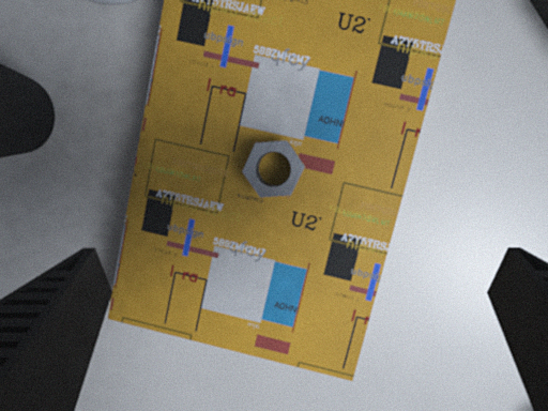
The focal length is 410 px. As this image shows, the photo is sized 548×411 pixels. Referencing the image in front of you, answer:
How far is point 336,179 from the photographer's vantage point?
0.666 feet

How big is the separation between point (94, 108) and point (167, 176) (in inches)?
2.85

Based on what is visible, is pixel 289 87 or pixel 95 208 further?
pixel 95 208

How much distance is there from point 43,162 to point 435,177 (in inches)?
9.11

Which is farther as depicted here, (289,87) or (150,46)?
(150,46)

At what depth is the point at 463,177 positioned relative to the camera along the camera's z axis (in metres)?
0.228

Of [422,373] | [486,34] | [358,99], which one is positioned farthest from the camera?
[422,373]

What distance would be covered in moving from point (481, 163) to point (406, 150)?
0.058 m

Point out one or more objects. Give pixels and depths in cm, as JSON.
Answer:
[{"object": "book", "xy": [341, 201], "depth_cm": 20.4}, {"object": "nut", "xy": [254, 169], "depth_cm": 19.2}]

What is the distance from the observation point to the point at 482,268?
23.3cm

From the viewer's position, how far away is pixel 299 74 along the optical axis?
0.650 ft

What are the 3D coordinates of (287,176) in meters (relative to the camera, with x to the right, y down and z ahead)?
(0.007, -0.015, 0.205)

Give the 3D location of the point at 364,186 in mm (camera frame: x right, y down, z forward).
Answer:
(45, -9, 202)

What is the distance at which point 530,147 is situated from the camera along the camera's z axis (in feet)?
0.732

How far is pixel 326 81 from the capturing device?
0.198 meters

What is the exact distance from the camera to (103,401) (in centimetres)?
26.2

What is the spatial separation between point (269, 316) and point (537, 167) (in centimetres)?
16.8

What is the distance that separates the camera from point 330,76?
0.647 ft
